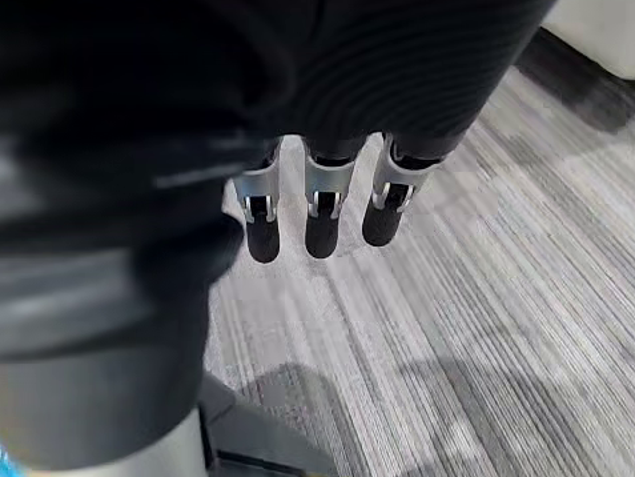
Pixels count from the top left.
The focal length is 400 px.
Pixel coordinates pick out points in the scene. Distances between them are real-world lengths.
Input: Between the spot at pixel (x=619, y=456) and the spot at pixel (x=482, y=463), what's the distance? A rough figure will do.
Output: 14 centimeters
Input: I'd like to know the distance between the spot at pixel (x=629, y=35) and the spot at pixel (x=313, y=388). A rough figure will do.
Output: 63 centimeters
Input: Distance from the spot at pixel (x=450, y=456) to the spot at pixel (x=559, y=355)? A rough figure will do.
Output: 19 centimeters
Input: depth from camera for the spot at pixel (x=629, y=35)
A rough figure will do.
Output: 55 centimeters
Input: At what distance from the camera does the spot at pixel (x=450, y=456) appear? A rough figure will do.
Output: 50 centimeters
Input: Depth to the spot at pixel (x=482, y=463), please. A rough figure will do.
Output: 48 centimeters
